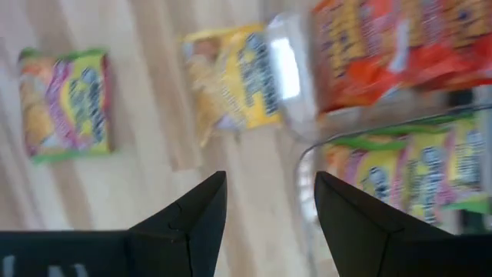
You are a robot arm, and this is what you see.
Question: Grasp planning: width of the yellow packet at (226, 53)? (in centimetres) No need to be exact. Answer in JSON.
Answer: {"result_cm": 10}

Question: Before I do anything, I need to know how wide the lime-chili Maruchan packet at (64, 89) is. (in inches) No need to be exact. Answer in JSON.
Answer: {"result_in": 4}

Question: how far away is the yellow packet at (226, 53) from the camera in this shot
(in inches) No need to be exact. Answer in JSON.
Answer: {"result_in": 12}

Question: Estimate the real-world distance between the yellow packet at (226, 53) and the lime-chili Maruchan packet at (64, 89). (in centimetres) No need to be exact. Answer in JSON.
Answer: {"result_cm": 20}

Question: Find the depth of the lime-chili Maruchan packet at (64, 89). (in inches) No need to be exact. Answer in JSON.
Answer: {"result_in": 12}

